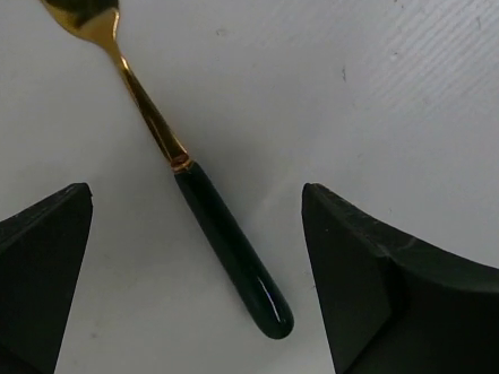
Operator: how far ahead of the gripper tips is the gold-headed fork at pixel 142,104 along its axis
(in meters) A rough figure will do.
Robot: around 0.03 meters
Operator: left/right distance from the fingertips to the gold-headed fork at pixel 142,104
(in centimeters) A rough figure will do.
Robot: left: 2 centimeters
